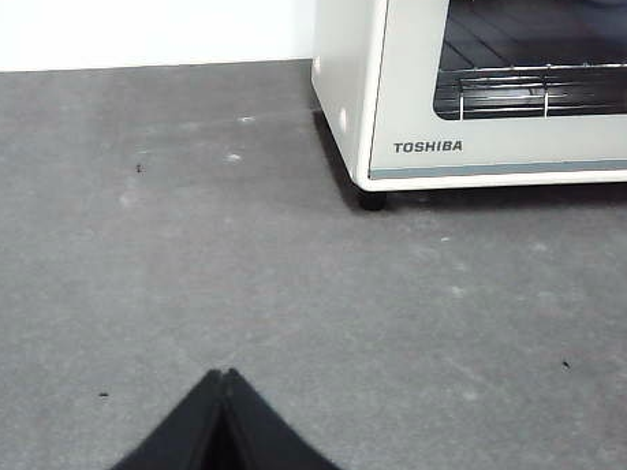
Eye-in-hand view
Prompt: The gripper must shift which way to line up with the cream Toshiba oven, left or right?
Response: right

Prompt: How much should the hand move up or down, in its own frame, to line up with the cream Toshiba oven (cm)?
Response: 4.0 cm up

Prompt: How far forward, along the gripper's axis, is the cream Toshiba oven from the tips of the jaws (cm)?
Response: 26.9 cm

